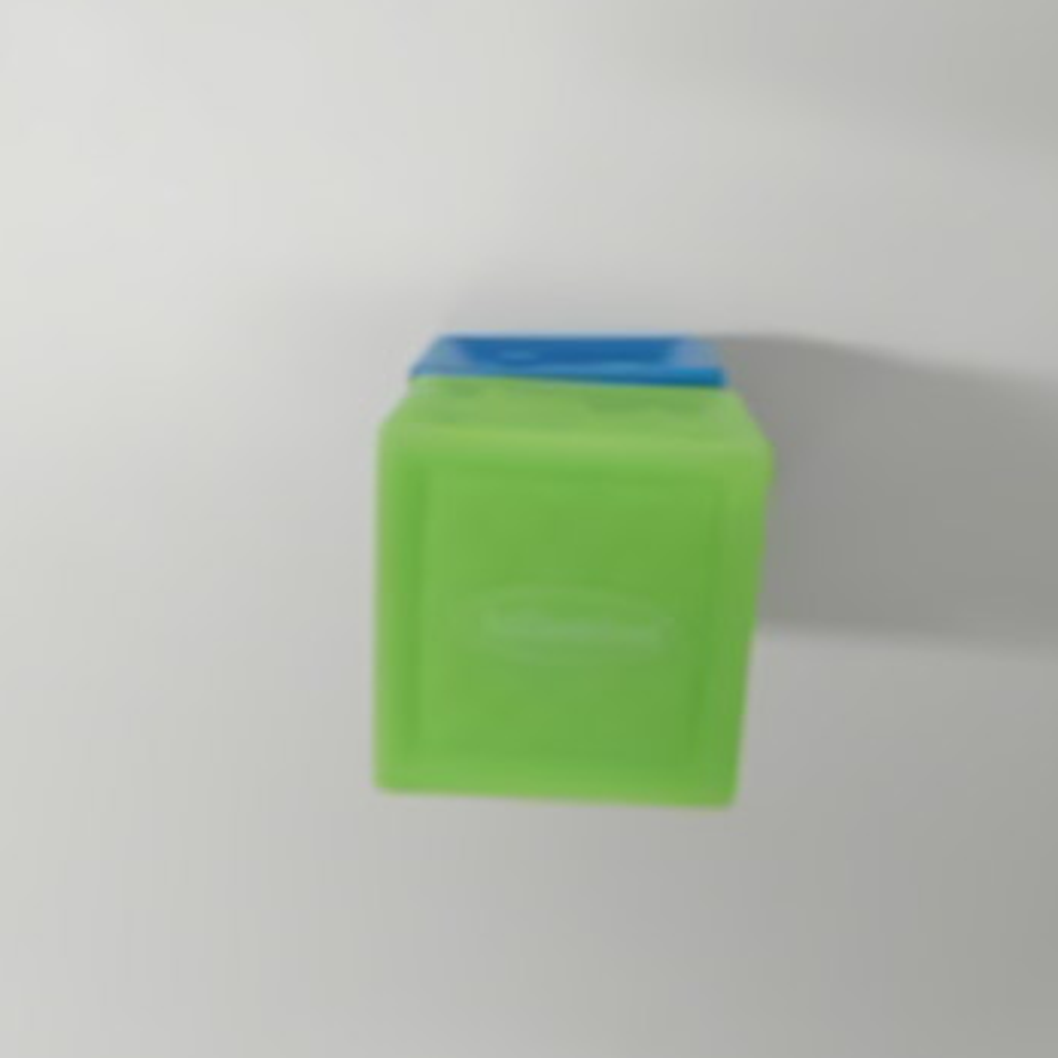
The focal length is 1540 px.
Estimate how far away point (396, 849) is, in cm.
34.4
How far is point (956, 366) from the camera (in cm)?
31.2
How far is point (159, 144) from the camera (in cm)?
30.2
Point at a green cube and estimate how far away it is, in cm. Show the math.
Position in the image: (570, 481)
Edges: (382, 567), (759, 574)
Size in the image = sqrt((759 - 382)^2 + (574 - 567)^2) = 377 px
Real size: about 5.3 cm
Depth = focal length * real size / size in the image = 1540 * 5.3 / 377 = 21.6 cm
